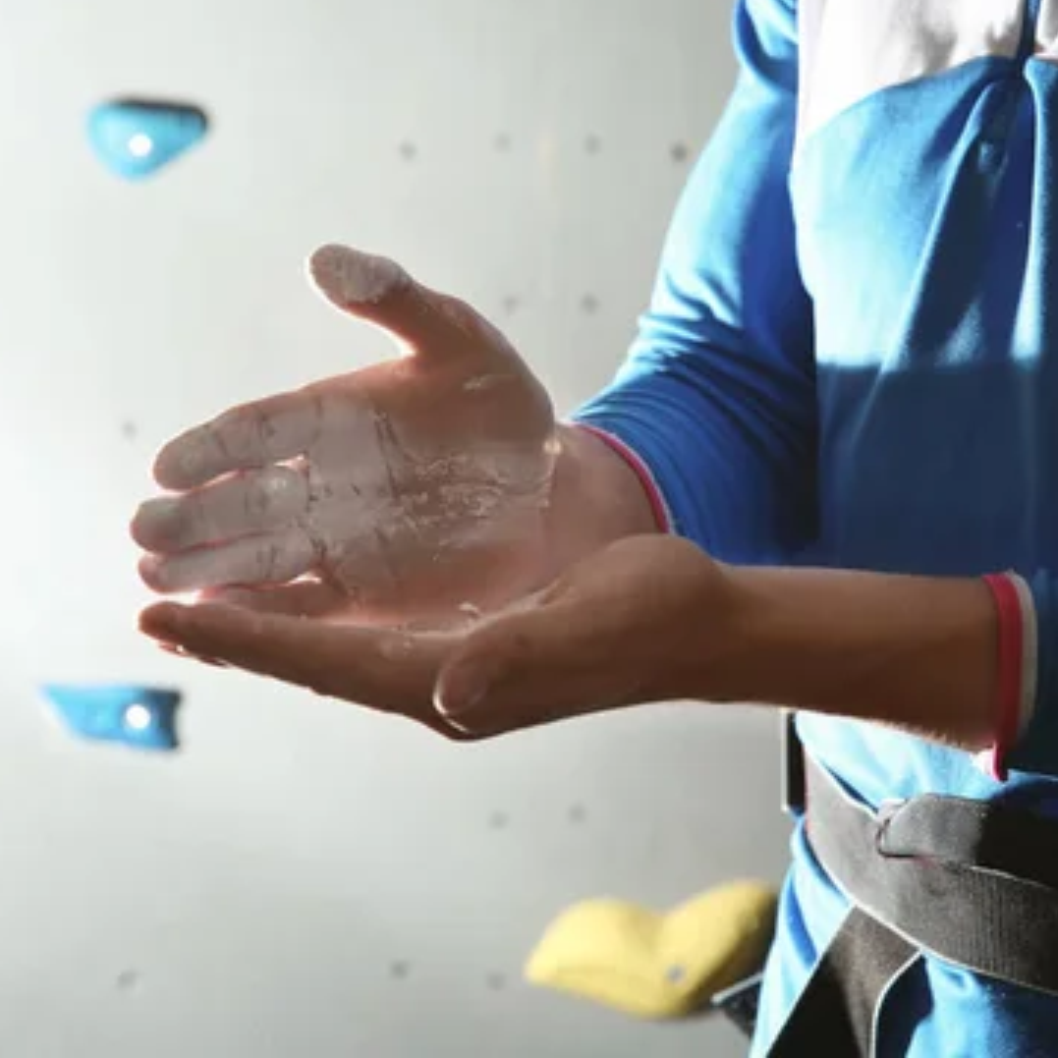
What is the distance between the camera and the yellow climbing hold seen at (658, 950)?
About 1.90 m from the camera.

How far is the surface at (440, 517) from me, looking through this camera?
It's 1.08 m away.

Would you say the blue climbing hold seen at (119, 714) or the surface at (322, 540) is farther from the camera?
The blue climbing hold seen at (119, 714) is more distant.

Say the depth of the surface at (4, 608).
1.89 m from the camera.

Tell me the distance between the camera and the surface at (175, 240).
Roughly 1.86 m from the viewpoint.

What's the length of the vector from the blue climbing hold seen at (119, 714) to the surface at (175, 240)?
The distance is about 0.38 m.

Distance of the yellow climbing hold seen at (658, 950) relative to the surface at (322, 540)?
Looks like 0.93 m.

